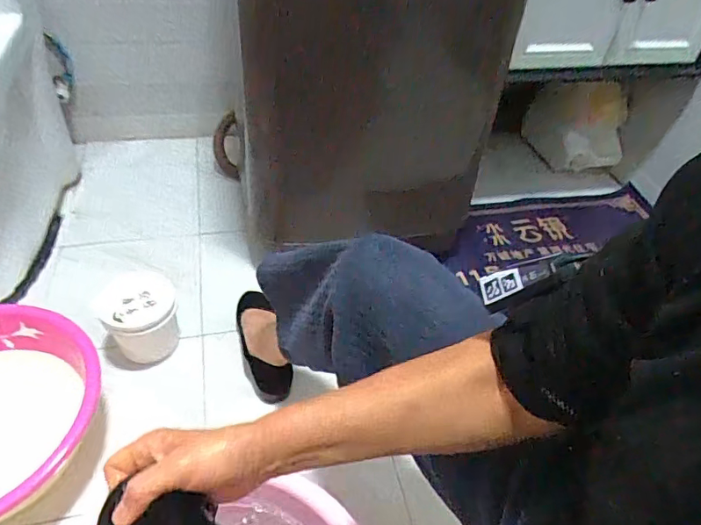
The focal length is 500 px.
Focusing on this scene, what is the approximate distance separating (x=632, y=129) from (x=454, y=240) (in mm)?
647

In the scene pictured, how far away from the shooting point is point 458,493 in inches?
21.58

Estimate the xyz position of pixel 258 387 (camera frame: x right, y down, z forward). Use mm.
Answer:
(-161, 220, 881)

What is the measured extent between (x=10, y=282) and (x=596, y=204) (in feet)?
4.61

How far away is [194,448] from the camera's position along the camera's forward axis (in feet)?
1.22

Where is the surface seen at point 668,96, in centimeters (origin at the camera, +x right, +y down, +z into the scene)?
(84.8, -44.3, 133.4)

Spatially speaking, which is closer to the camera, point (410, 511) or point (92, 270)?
point (410, 511)

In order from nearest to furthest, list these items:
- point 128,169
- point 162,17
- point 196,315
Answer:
point 196,315
point 162,17
point 128,169

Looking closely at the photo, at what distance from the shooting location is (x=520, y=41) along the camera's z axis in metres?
0.97

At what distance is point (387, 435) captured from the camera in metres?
0.41

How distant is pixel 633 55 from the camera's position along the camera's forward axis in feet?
3.63

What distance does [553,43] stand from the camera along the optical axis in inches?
40.42

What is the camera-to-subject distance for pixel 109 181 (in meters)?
1.30

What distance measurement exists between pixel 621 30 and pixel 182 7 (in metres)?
0.96

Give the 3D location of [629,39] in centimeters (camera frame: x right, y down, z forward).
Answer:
(59.9, -48.0, 107.5)

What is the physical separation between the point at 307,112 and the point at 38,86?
2.046ft

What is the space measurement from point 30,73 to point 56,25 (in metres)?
0.14

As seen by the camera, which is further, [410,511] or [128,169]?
[128,169]

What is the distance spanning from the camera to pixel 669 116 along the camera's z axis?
1.36 metres

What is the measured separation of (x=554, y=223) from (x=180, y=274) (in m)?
0.94

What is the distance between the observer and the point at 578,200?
1.37m

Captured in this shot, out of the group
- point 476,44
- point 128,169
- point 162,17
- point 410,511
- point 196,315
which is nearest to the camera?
point 410,511

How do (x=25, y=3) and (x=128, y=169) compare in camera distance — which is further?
(x=128, y=169)
